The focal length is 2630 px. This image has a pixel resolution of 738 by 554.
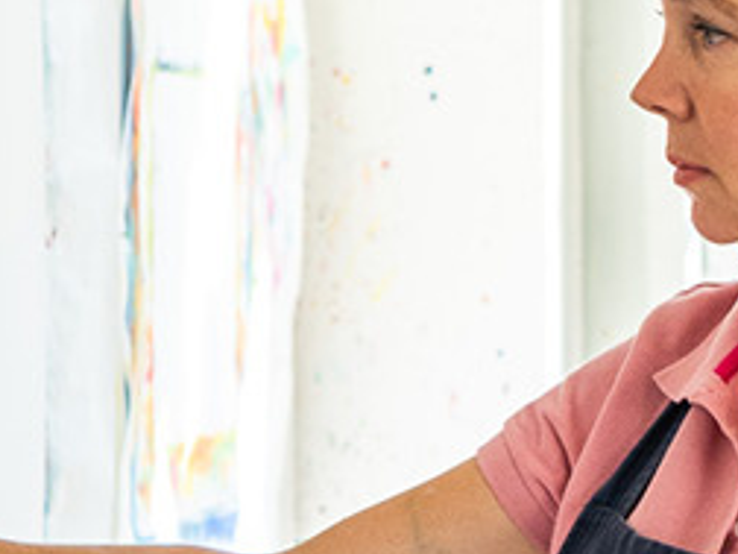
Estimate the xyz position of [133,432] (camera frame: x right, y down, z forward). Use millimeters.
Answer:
(-225, 148, 2517)

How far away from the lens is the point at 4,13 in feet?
6.93

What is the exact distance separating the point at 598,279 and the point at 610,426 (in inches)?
71.2

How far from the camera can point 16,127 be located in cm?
214

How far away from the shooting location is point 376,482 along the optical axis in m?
3.28

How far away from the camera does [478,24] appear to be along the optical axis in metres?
3.25

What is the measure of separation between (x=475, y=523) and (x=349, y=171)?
1591 mm

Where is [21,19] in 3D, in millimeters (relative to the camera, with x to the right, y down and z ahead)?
(-281, -209, 2157)

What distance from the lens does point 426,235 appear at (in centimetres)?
327

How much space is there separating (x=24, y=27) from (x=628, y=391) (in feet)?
2.30

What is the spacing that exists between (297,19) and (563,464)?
5.14 ft

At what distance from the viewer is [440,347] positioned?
128 inches

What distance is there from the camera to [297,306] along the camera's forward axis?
3.30 meters

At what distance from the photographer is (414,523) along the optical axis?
1.74 meters

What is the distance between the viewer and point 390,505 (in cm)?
175

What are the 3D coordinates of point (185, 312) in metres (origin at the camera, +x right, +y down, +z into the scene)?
(-0.19, 0.04, 2.72)

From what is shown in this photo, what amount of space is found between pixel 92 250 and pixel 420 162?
0.98m

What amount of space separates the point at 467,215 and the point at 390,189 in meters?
0.10
